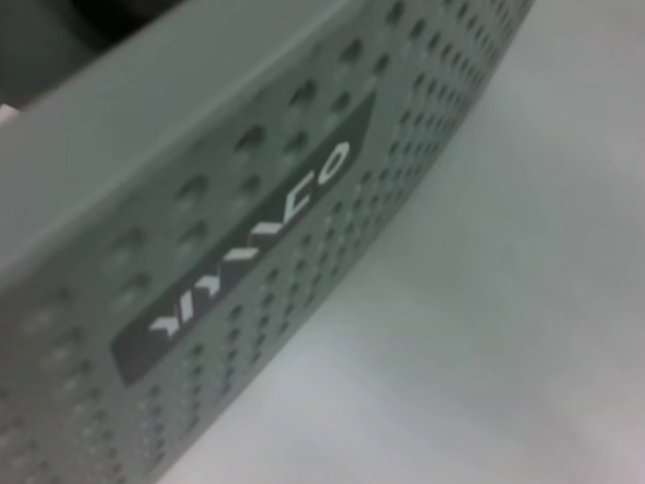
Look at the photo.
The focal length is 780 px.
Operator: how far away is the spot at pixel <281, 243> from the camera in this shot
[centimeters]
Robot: It's roughly 13.9 centimeters from the lens.
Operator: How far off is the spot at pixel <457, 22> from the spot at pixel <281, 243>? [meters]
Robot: ~0.053 meters
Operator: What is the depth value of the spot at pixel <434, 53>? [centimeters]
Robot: I'd say 14.8 centimeters.
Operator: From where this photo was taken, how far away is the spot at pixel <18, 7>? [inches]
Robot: Maybe 10.6 inches.
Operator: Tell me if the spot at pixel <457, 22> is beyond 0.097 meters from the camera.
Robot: Yes.
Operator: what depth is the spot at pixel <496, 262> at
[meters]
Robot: Its depth is about 0.253 meters.
